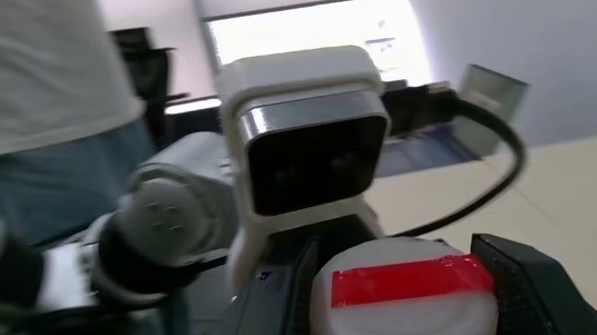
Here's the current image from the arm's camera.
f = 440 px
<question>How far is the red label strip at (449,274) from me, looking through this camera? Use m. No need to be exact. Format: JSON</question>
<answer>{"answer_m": 0.08}</answer>
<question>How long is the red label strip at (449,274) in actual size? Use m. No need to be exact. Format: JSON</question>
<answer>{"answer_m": 0.03}</answer>
